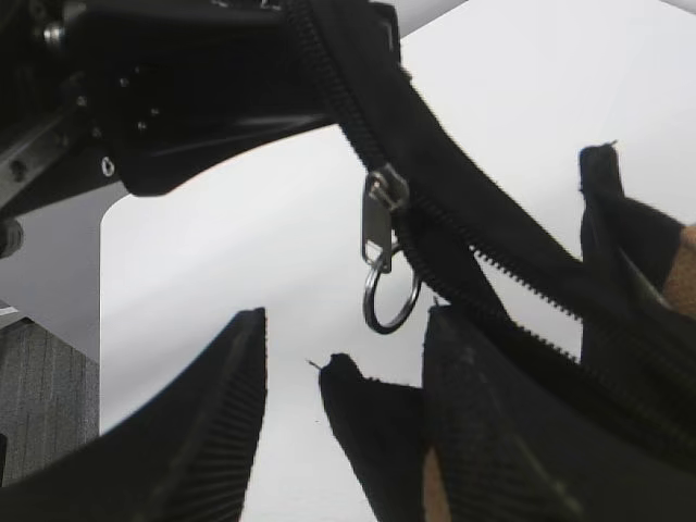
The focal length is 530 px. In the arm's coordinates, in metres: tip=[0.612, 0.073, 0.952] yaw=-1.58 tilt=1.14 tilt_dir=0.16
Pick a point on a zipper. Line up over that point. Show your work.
Zipper: pixel (463, 234)
Spot straight below the gripper: below the image
Gap right in the image ≈ 0.032 m
Gap up in the image ≈ 0.017 m
Image right, in the arm's axes = (cos(yaw), sin(yaw)) = (cos(-1.58), sin(-1.58)) = (-0.009, -1.000)
Image up, in the arm's axes = (-sin(yaw), cos(yaw)) = (1.000, -0.009)
Move = gap right * image right + gap up * image up = 0.032 * (-0.009, -1.000) + 0.017 * (1.000, -0.009) = (0.017, -0.032) m
Target = tip + move = (0.612, 0.073) + (0.017, -0.032) = (0.629, 0.041) m
Length of the move = sqrt(0.017^2 + (-0.032)^2) = 0.036 m
Already lined up (within 0.02 m)? 0.036 >= 0.02, so no
